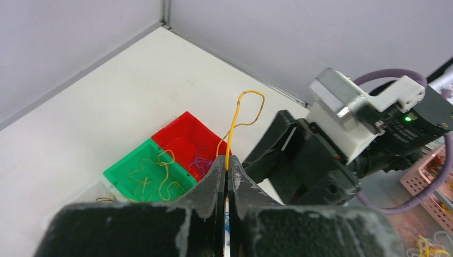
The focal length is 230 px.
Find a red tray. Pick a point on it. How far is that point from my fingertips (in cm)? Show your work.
Where the fingertips would meet: pixel (227, 158), depth ≈ 14.9 cm
Red tray: pixel (184, 136), depth ≈ 63.1 cm
Ahead = object depth − fingertip depth = 63.1 − 14.9 = 48.2 cm
Right of the fingertips ≈ -12.3 cm
Down from the fingertips ≈ 0.2 cm
Distance = √(ahead² + right² + down²) = √(48.2² + (-12.3)² + 0.2²) = 49.7 cm
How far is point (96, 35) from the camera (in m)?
0.67
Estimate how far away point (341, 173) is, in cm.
18.7
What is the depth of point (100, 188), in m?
0.47
